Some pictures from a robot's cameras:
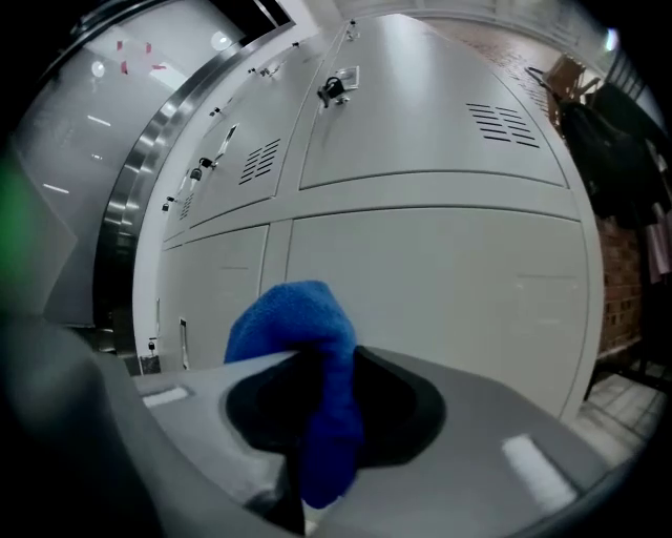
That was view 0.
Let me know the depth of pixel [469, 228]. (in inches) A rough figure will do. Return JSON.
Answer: {"result_in": 3}
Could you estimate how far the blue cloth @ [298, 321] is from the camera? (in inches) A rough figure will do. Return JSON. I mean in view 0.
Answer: {"result_in": 3}
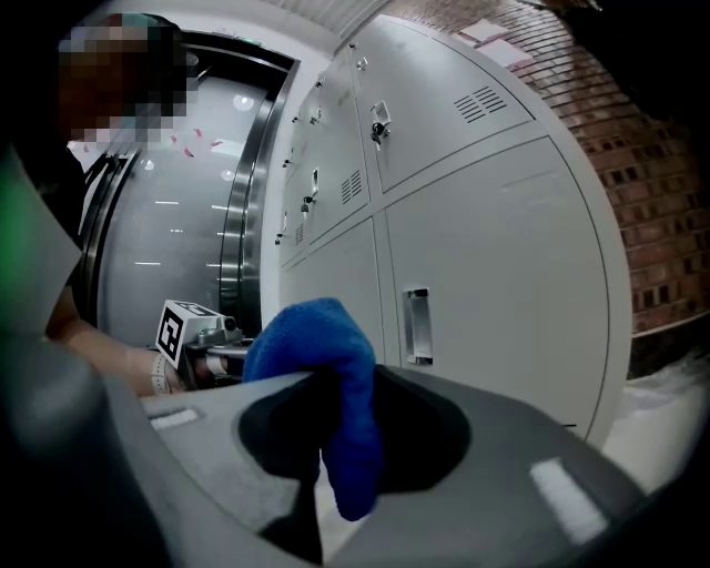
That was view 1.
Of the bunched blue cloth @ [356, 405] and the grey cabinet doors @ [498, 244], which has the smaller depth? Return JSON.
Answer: {"result": "bunched blue cloth"}
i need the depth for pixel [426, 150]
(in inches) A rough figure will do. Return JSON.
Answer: {"result_in": 8}
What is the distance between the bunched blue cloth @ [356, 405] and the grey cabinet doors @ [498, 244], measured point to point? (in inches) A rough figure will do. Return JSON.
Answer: {"result_in": 8}
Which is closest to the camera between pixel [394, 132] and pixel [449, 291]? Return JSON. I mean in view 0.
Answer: {"result": "pixel [449, 291]"}
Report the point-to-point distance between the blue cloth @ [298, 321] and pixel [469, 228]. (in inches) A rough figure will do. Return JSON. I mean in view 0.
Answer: {"result_in": 5}
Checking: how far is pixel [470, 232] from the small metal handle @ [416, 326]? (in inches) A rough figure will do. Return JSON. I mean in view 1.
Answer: {"result_in": 6}
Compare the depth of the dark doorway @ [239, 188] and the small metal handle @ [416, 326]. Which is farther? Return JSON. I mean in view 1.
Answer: {"result": "dark doorway"}
